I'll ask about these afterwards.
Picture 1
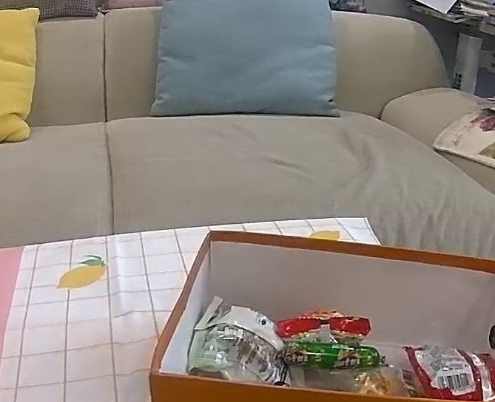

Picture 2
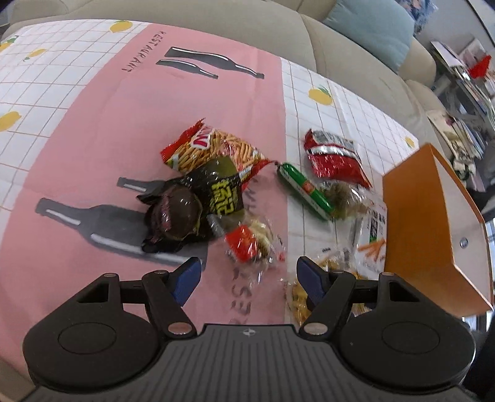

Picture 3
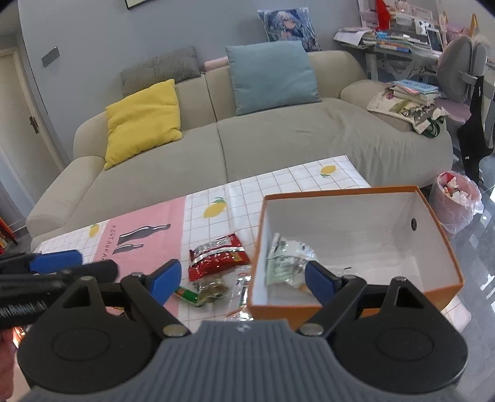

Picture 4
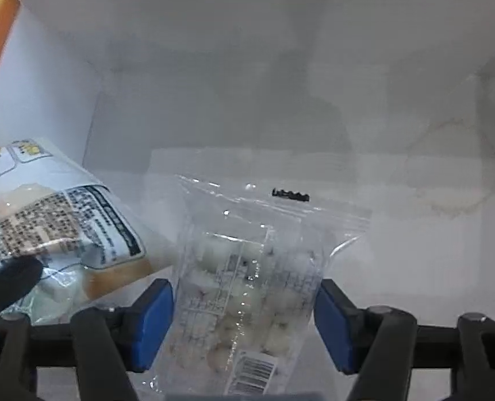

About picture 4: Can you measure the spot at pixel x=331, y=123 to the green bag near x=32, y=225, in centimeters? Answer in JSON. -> {"answer_cm": 17.2}
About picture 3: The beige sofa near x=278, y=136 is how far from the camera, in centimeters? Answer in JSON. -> {"answer_cm": 80.9}
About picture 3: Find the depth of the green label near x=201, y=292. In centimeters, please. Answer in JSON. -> {"answer_cm": 37.1}
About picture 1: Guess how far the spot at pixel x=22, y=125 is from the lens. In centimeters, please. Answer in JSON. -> {"answer_cm": 111.1}
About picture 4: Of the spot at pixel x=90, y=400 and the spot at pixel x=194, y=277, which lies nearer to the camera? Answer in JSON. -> {"answer": "spot at pixel x=90, y=400"}
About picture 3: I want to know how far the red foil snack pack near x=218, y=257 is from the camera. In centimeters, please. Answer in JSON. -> {"answer_cm": 43.8}
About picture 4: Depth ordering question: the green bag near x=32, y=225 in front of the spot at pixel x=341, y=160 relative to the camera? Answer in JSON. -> {"answer": true}
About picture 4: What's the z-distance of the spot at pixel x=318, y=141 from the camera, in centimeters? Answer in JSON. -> {"answer_cm": 24.4}
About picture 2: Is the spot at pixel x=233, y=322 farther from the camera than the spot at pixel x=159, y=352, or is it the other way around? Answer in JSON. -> {"answer": "spot at pixel x=233, y=322"}
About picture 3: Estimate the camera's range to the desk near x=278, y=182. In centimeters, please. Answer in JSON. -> {"answer_cm": 62.0}
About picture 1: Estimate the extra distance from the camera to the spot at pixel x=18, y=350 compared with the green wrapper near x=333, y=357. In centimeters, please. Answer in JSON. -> {"answer_cm": 7.5}
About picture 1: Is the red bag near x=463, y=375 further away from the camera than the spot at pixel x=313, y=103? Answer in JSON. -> {"answer": false}
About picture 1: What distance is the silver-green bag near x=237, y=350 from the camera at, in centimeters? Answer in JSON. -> {"answer_cm": 44.1}
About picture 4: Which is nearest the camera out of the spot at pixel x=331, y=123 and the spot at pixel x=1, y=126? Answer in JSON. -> {"answer": "spot at pixel x=1, y=126"}
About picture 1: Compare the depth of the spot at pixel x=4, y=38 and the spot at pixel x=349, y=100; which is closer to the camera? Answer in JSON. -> {"answer": "spot at pixel x=4, y=38"}
